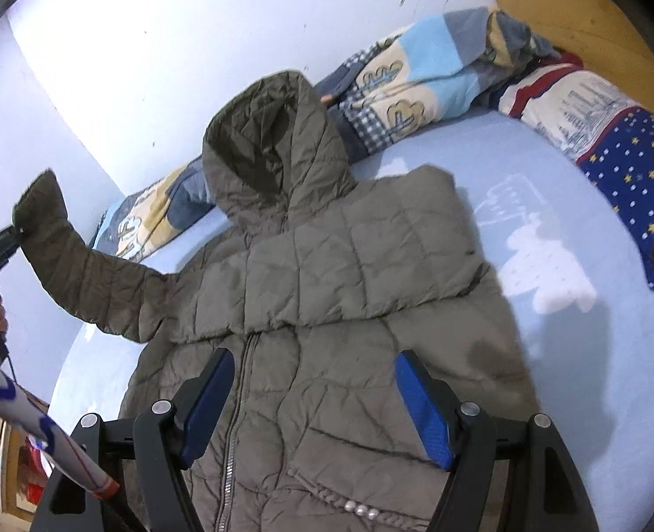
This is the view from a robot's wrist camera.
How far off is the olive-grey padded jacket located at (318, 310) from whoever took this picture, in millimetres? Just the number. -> 257
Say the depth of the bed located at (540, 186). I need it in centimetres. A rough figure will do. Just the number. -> 30
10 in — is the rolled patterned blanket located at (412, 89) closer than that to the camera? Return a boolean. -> False
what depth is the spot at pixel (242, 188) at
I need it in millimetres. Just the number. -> 452
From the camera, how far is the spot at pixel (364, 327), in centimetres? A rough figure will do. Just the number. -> 25
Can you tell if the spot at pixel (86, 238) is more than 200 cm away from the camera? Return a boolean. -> False
